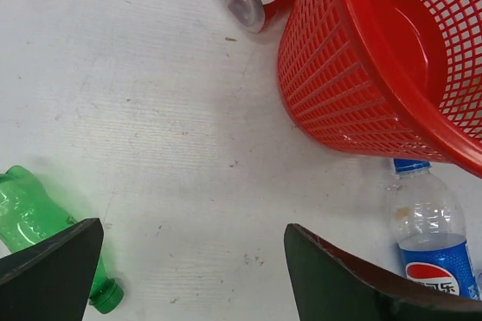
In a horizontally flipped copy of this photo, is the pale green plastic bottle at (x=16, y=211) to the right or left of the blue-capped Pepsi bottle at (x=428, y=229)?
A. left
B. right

B.

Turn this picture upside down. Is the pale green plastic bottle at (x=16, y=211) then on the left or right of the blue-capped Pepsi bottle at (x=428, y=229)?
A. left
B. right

B.

